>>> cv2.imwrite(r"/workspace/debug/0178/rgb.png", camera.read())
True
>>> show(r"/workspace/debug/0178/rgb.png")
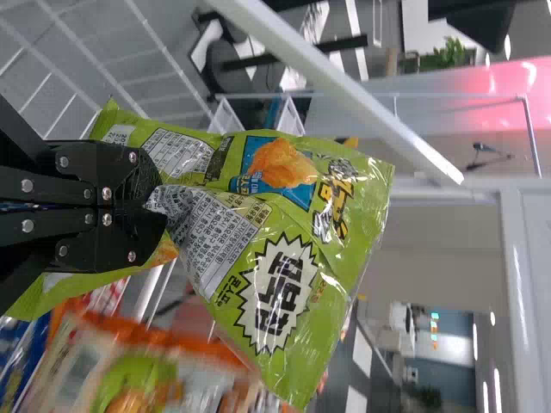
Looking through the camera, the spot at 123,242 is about 139 mm away.
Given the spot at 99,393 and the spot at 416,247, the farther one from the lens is the spot at 416,247.
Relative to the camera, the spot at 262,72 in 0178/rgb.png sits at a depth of 2585 mm.
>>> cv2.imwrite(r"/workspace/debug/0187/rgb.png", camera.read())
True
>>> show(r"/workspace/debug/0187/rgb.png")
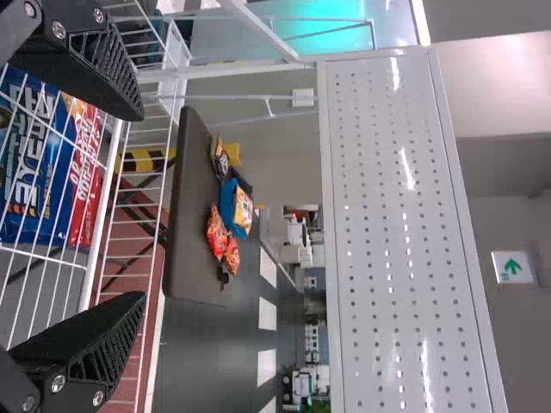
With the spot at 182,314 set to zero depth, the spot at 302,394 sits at 4983 mm.
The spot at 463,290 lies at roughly 406 mm from the camera.
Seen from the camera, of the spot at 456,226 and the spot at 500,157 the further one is the spot at 500,157.
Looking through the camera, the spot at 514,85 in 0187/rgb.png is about 1688 mm away.
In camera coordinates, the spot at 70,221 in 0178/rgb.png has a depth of 112 mm.
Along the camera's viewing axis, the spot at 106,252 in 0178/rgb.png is 130 mm out.
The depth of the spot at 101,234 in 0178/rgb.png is 127 mm.
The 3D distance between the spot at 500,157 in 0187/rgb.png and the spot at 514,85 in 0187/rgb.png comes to 372 mm.
